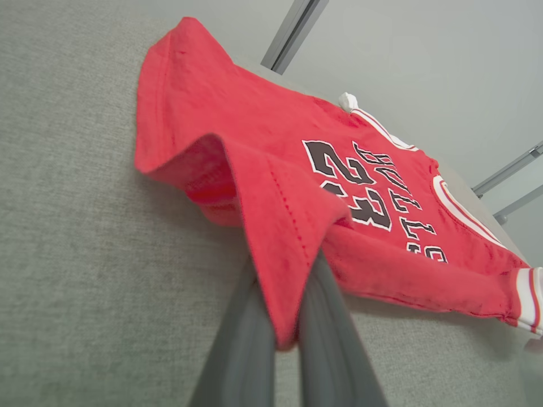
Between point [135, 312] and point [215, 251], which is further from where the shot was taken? point [215, 251]
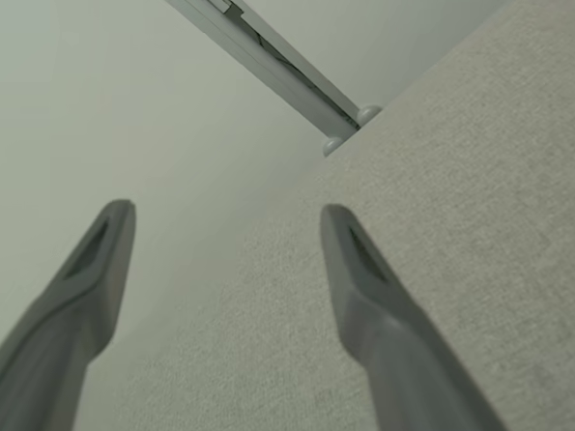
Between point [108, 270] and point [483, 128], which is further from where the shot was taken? point [483, 128]
